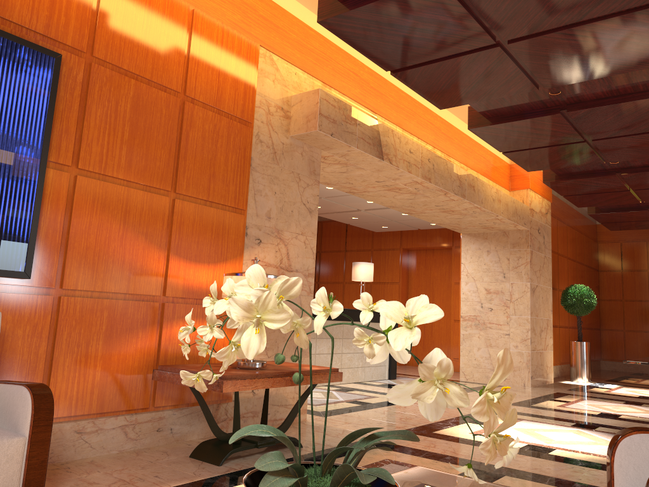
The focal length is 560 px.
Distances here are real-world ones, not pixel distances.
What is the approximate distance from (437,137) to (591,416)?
13.5 feet

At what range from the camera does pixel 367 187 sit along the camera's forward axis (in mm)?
7491

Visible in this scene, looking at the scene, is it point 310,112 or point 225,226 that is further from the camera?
point 310,112

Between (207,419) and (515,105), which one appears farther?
(515,105)

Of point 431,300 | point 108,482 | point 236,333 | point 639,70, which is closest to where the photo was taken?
point 236,333

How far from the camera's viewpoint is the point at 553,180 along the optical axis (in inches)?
347

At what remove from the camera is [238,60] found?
499 cm

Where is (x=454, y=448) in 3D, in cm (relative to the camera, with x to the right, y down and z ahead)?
(107, 186, 460)

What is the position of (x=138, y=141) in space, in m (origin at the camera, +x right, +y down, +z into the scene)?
(-1.36, -0.59, 4.12)

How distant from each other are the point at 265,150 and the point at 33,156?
2194 millimetres

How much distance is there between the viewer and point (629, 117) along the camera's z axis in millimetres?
6034

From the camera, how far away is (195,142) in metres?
4.54

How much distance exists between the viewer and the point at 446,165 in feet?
24.7

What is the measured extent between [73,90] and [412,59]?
9.18ft

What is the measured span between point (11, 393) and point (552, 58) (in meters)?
4.64

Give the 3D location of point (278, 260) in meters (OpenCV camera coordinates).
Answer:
(-0.43, 0.38, 5.30)

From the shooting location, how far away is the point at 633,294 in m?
15.0

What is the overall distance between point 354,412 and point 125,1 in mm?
4540

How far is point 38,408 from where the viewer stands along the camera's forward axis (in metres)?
2.72

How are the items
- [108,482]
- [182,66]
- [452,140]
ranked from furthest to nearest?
[452,140], [182,66], [108,482]

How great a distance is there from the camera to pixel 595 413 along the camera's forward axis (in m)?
6.96

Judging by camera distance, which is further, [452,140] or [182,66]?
[452,140]

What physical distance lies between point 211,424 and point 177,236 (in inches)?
55.6
